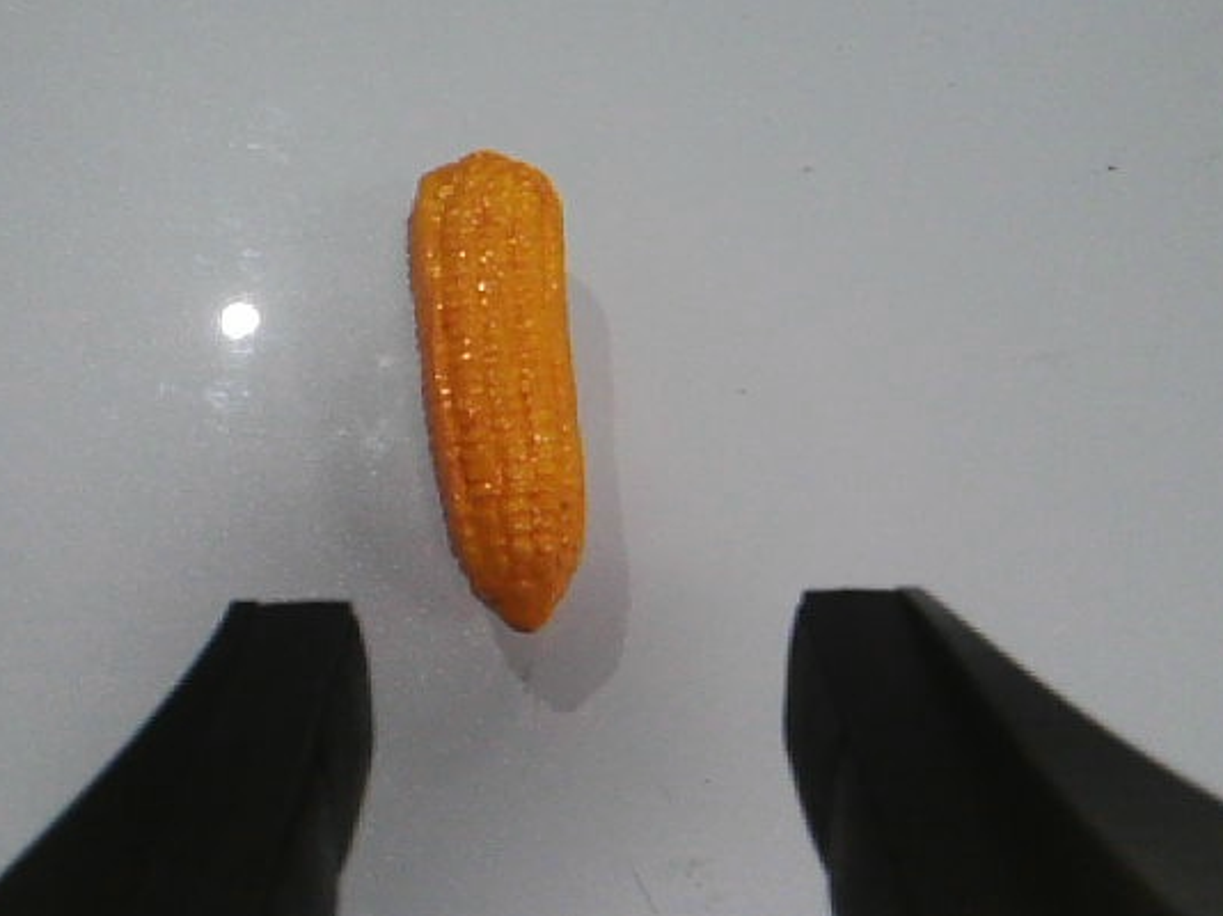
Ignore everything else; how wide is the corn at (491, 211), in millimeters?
39 mm
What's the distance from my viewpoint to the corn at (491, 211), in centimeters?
31.1 cm
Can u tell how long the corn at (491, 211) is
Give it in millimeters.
133 mm
